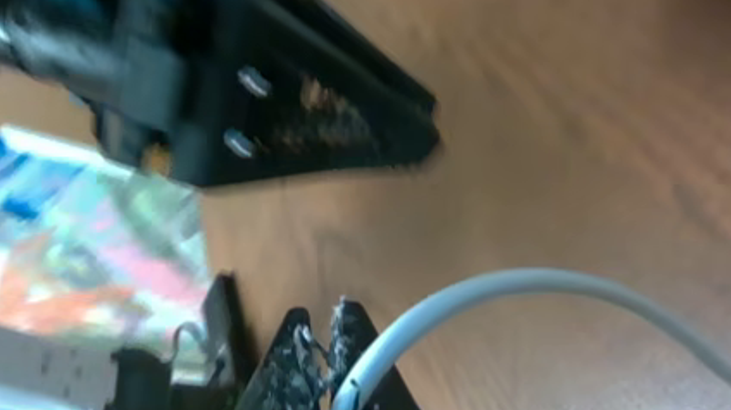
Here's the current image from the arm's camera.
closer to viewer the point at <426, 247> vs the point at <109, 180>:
The point at <426, 247>
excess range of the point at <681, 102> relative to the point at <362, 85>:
120 mm
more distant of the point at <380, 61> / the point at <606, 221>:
The point at <606, 221>
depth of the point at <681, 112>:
290 mm
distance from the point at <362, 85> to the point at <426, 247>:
268 mm
